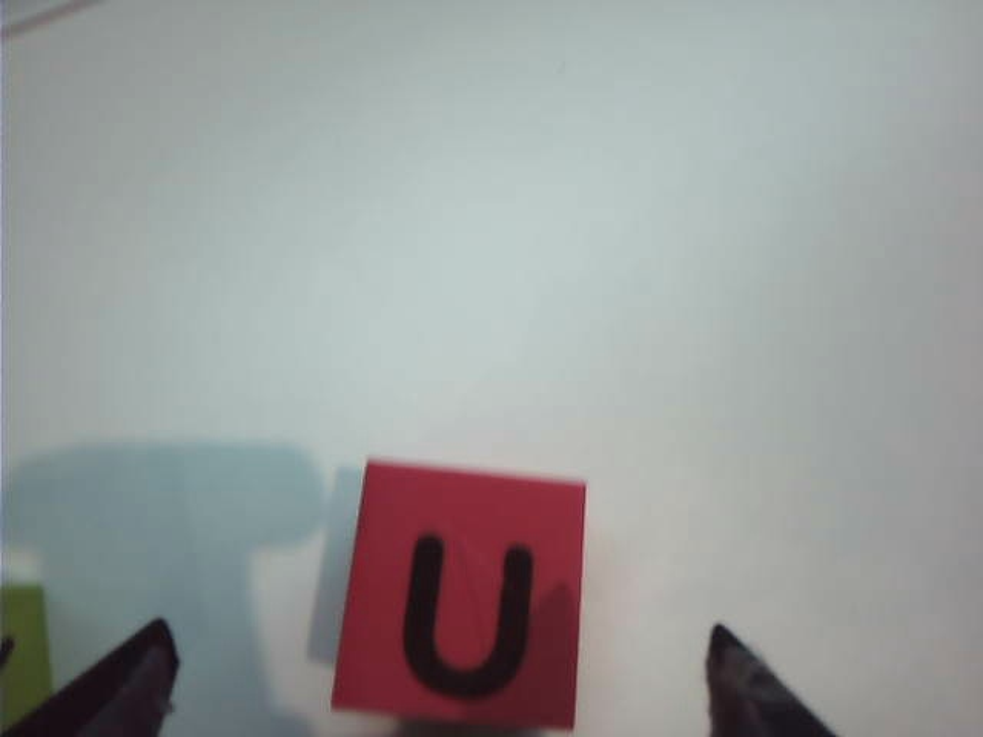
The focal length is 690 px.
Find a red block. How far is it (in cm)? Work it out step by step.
Location: (463, 610)
Opposite edges: (349, 585), (577, 608)
Span in pixels = √((577 − 349)² + (608 − 585)²) = 229 px
Actual span ≈ 4.9 cm
Depth = focal length × actual span / span in pixels = 690 × 4.9 / 229 = 14.8 cm
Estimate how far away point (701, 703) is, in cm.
19.5
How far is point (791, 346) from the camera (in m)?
0.226
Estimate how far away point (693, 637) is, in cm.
19.9
